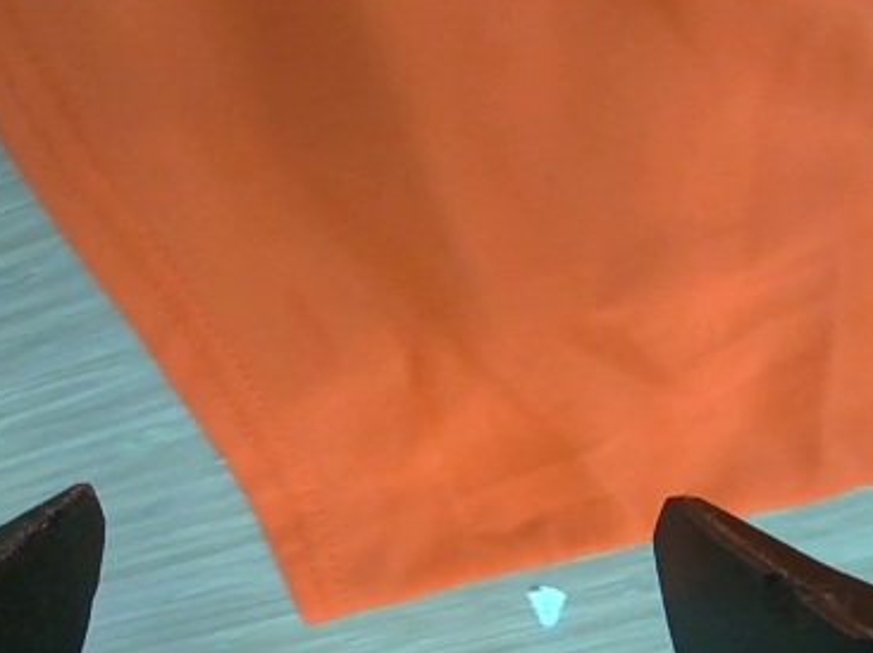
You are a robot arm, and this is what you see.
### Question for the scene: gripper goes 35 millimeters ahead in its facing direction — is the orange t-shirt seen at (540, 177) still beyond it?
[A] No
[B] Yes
B

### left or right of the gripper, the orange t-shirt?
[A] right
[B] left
A

